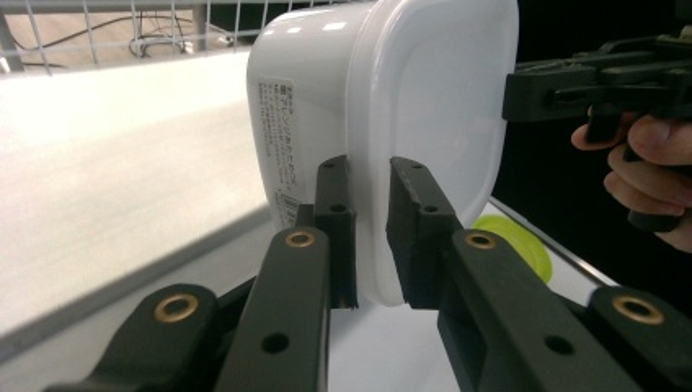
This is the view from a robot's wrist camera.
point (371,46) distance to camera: 10.7 centimeters.
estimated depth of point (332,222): 8.3 centimeters.
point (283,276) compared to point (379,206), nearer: Point (283,276).
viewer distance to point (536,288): 6.1 centimeters.
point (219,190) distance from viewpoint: 43.2 centimeters.
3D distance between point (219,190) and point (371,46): 36.5 centimeters.
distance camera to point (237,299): 7.0 centimeters.
